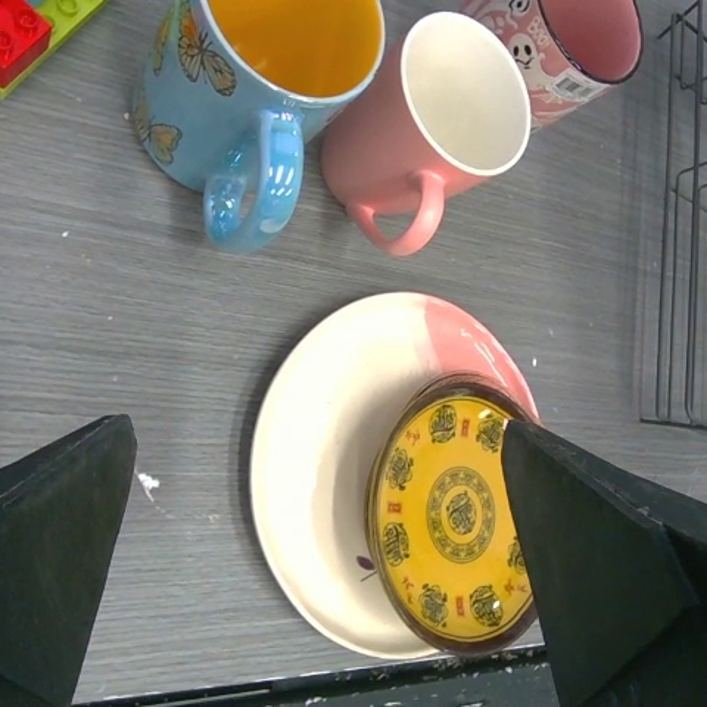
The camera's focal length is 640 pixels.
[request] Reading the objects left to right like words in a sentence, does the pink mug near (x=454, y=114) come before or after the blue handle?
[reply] after
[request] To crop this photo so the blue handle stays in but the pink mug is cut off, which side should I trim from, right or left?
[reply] right
